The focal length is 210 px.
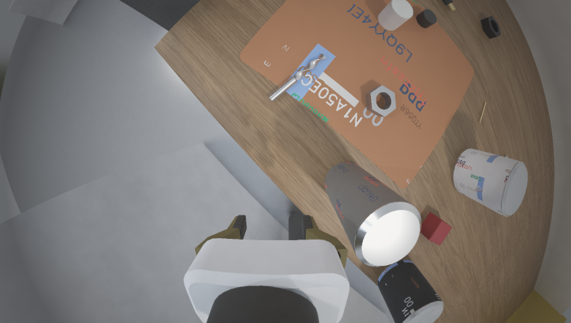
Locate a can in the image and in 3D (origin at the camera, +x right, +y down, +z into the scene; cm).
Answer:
(372, 214), at (5.4, 3.3, 11.7)

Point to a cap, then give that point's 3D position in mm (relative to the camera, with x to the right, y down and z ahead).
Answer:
[426,18], at (187, -190, 180)

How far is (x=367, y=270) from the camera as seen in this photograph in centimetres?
27.9

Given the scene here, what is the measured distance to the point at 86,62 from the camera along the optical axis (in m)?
0.902

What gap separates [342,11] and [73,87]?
6.473ft

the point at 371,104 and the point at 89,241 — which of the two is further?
the point at 89,241

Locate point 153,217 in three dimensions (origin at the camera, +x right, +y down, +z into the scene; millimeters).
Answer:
(-339, 145, 442)

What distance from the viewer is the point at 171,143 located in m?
1.025

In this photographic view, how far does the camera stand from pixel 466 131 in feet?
0.757

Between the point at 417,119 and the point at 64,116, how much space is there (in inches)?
87.31

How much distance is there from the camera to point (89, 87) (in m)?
0.946

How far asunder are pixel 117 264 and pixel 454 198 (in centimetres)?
62.0

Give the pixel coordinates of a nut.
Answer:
(387, 99)

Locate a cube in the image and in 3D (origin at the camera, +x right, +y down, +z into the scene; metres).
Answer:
(435, 229), at (0.215, 0.097, 0.229)

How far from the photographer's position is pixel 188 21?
0.208 metres

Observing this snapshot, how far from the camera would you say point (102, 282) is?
213mm

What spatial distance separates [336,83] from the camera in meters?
0.223

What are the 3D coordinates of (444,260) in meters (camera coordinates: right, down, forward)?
(0.307, 0.190, 0.280)

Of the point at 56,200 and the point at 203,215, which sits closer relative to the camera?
the point at 56,200

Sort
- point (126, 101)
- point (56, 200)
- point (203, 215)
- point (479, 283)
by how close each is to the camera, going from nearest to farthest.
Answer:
point (56, 200) → point (479, 283) → point (203, 215) → point (126, 101)

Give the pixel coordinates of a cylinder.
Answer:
(395,14)

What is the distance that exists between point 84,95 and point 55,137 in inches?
26.64
